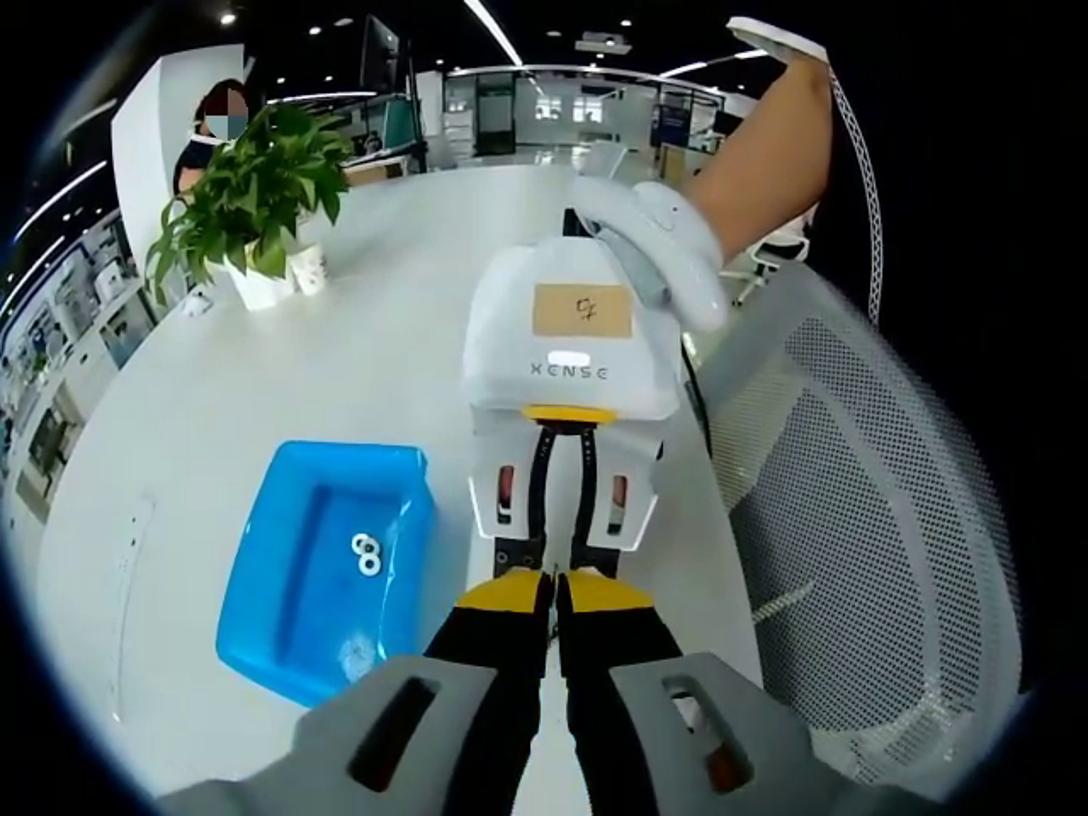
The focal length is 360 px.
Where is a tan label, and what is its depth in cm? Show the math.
Pixel: (568, 310)
Edge pixels: (534, 311), (631, 311)
Apparent size = 631 - 534 = 97 px
Actual size ≈ 2.5 cm
Depth = focal length · actual size / apparent size = 360 · 2.5 / 97 = 9.3 cm
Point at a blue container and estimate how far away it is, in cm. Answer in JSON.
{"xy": [308, 624], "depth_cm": 16.5}
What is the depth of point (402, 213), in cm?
77.5
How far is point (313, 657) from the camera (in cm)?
15.0
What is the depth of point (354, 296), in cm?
45.6
